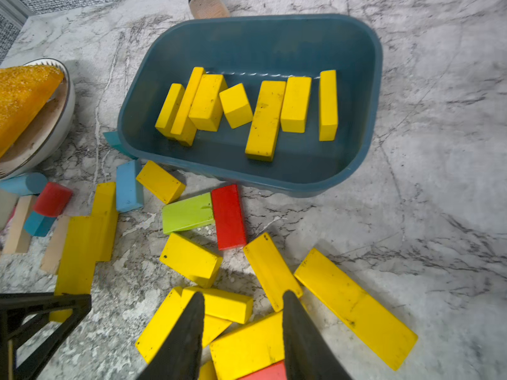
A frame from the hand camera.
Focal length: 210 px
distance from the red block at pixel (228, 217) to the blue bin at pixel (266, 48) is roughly 18 cm
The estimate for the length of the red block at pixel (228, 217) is 6 cm.
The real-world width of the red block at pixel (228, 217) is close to 3 cm.
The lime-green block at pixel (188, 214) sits 23 cm from the camera.
